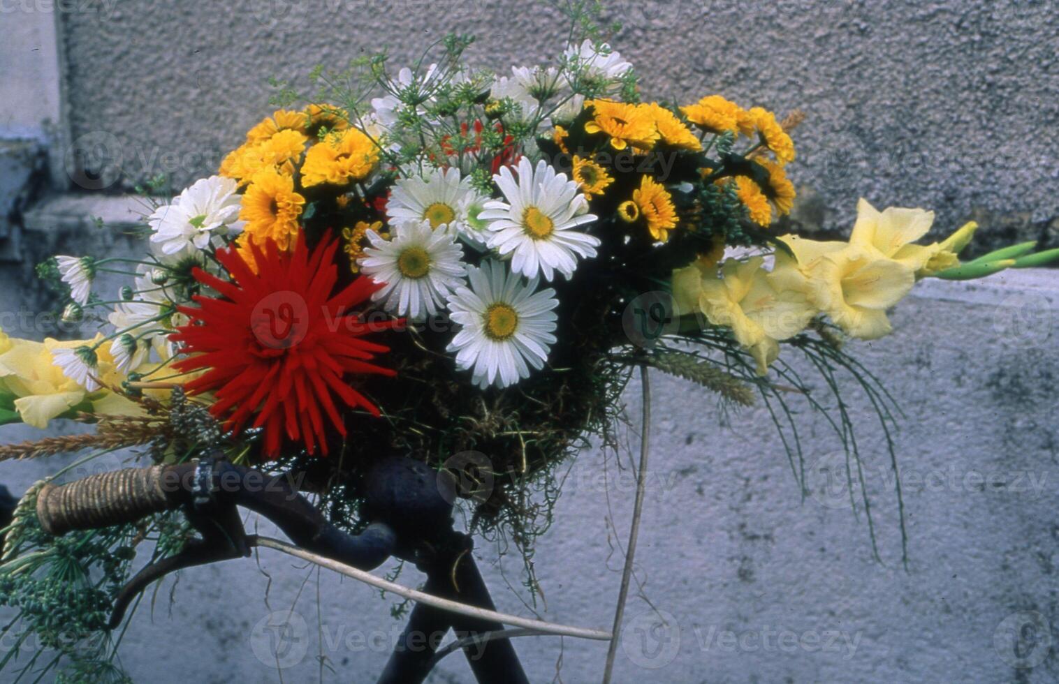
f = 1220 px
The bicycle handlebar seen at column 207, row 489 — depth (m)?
~0.78 m
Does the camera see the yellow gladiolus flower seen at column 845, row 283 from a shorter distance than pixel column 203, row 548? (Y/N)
N
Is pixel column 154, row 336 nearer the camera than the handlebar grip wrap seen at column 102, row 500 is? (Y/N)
N
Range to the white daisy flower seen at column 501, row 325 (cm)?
~91 cm
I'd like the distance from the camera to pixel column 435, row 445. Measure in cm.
~95 cm
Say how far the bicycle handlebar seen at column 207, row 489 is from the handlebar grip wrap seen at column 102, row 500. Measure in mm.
~72 mm
